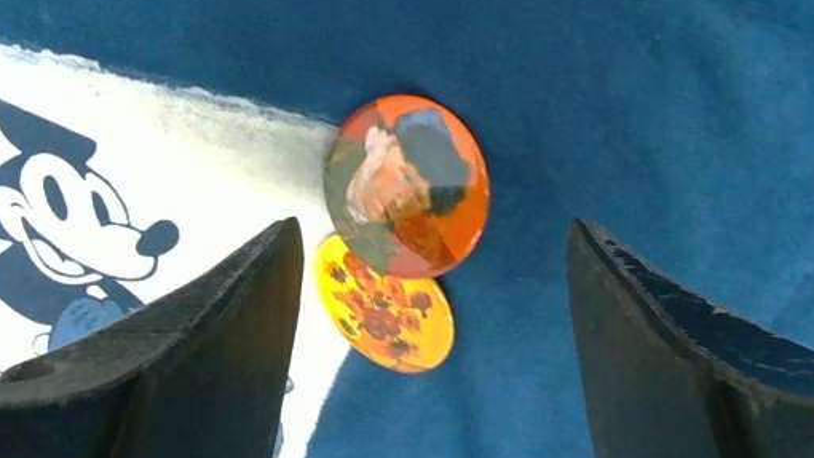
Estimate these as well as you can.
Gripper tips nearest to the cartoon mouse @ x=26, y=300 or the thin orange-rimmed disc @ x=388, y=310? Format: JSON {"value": "thin orange-rimmed disc"}
